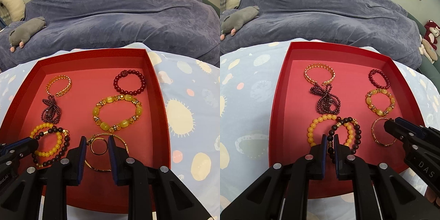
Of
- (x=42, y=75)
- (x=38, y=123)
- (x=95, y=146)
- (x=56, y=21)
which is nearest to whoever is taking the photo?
(x=95, y=146)

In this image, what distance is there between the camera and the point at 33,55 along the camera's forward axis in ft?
2.119

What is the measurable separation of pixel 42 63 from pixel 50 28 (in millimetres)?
853

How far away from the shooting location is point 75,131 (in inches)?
6.40

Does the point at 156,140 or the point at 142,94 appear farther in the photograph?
the point at 142,94

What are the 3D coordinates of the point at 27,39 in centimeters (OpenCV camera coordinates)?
(-66.3, -60.2, 61.2)

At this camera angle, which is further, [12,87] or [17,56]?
[17,56]

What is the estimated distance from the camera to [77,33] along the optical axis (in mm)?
569

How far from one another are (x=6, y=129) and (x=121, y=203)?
8.40 inches

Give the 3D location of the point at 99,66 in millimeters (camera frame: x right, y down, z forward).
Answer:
(-20, -93, 225)

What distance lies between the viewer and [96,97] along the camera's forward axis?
0.192m

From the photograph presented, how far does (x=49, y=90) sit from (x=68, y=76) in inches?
2.03

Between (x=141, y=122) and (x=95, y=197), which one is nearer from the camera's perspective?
(x=95, y=197)

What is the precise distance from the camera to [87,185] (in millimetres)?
121

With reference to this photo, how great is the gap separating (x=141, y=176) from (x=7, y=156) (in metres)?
0.127

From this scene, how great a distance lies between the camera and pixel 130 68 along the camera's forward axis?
22.2cm

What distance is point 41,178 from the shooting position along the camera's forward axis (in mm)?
57

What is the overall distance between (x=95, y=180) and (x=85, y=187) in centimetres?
1.7

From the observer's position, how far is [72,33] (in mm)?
573

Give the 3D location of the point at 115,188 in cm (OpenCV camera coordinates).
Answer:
(0.9, 9.8, 11.7)

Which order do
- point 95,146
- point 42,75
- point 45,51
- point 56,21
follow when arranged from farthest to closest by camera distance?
point 56,21 → point 45,51 → point 42,75 → point 95,146

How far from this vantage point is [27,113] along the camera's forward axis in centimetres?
18.7

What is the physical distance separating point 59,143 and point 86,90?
105 mm
